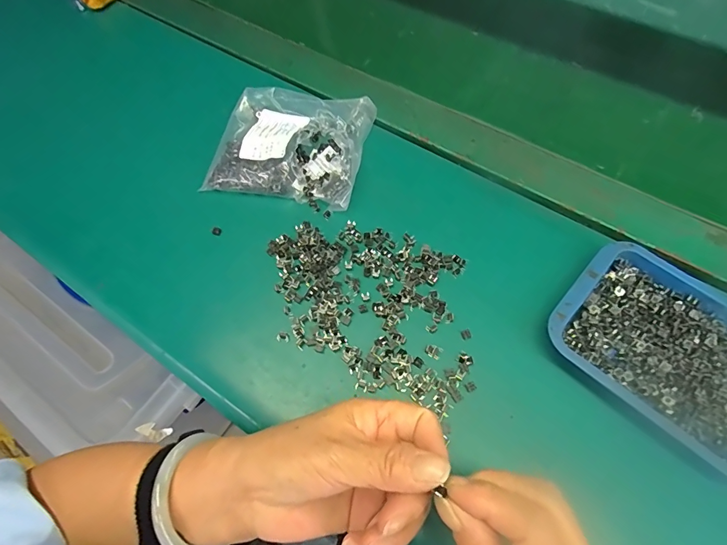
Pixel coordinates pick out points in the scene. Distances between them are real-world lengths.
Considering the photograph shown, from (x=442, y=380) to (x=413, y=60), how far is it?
369 mm

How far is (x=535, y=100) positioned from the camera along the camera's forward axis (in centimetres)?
42.9

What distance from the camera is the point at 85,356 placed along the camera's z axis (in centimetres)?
68.9

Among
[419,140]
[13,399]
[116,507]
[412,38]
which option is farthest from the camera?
[13,399]

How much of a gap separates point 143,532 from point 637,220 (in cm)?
43.8

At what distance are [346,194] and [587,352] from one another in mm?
232

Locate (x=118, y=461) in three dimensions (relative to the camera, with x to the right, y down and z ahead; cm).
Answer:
(-16.4, 12.7, 26.9)

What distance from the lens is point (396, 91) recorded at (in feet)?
1.432

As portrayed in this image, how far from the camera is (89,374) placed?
2.211 feet

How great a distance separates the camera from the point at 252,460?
8.54 inches

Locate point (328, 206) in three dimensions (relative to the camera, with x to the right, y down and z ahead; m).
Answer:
(-0.032, -0.062, 0.376)

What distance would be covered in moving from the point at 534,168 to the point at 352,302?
219 mm

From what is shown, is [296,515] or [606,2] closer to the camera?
[296,515]

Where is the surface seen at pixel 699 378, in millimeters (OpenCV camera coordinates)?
(237, 75, 283)

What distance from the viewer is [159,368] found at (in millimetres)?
663

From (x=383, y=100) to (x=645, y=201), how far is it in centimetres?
27.0

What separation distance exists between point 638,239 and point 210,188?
389mm

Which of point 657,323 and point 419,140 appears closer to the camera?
point 657,323

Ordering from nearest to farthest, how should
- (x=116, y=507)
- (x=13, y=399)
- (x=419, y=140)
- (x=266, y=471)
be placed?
(x=266, y=471) → (x=116, y=507) → (x=419, y=140) → (x=13, y=399)

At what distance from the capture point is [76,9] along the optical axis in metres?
0.526

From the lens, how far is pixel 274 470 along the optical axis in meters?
0.209

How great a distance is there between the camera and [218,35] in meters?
0.478
